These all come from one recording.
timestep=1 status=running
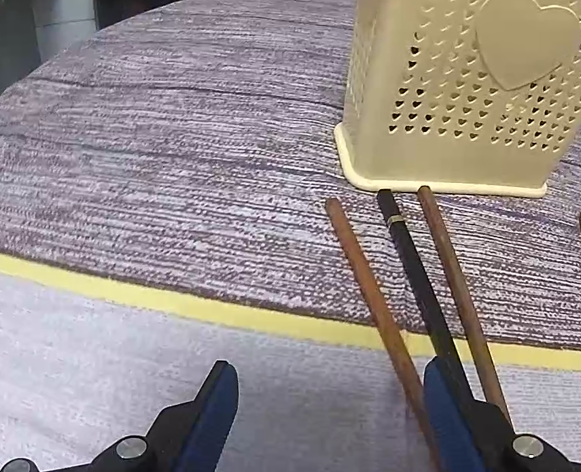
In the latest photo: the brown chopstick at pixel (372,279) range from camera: 6.7 in
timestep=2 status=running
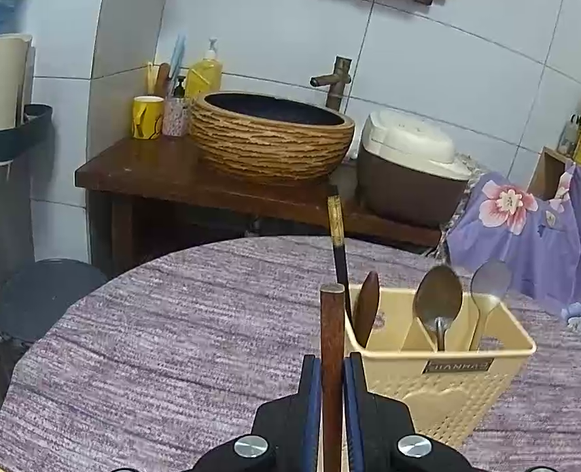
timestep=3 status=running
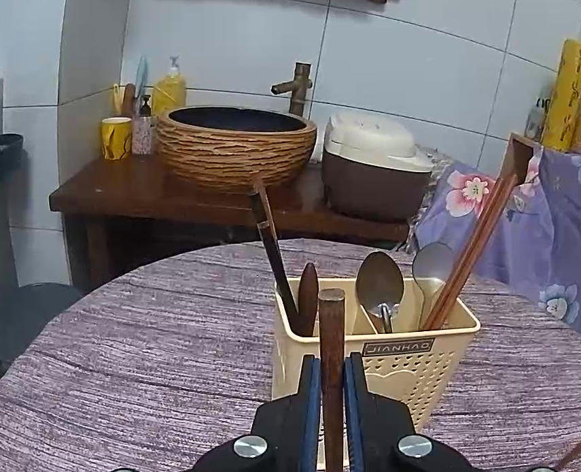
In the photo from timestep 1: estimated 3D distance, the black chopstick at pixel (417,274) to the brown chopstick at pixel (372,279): 0.8 in
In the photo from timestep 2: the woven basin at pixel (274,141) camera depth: 31.5 in
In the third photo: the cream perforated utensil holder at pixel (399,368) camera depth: 10.7 in
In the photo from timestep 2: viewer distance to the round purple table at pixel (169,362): 15.3 in
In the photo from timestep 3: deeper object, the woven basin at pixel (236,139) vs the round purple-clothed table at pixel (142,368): the woven basin
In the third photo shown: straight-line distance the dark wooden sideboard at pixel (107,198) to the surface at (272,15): 27.5 in
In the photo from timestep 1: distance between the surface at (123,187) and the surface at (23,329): 3.6 in
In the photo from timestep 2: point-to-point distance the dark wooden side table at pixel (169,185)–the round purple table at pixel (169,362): 19.3 in
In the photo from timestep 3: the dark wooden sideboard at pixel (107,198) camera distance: 31.9 in
